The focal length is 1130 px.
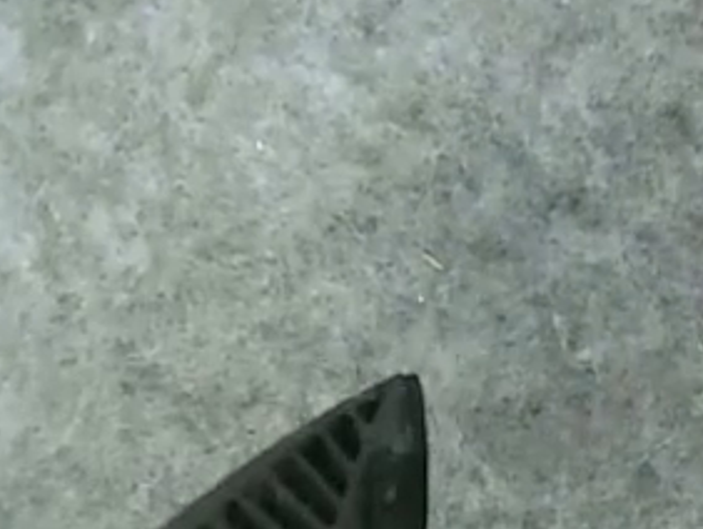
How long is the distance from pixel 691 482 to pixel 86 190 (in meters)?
0.094

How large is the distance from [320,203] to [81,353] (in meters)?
0.038

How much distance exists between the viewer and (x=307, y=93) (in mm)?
161

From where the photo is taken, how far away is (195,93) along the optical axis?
16.2cm

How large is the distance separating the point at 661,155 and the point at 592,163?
0.010m

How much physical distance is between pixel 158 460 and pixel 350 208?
43 mm

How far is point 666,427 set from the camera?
0.157 metres

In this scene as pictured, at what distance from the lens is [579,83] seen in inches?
6.26

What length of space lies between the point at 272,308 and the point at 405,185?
0.025 m

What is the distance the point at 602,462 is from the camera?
158 mm

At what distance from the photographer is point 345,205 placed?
16.0cm

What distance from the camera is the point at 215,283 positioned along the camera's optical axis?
0.528ft

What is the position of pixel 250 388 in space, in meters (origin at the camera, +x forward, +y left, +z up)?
(0.160, 0.014, -0.017)

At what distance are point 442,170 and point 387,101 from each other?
0.013 meters

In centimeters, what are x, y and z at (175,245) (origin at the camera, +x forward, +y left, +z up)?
(16.1, 2.4, 0.3)

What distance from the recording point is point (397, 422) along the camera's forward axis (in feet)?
0.402

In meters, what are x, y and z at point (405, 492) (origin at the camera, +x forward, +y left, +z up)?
(0.121, -0.006, -0.024)

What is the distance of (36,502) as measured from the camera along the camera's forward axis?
0.161 meters
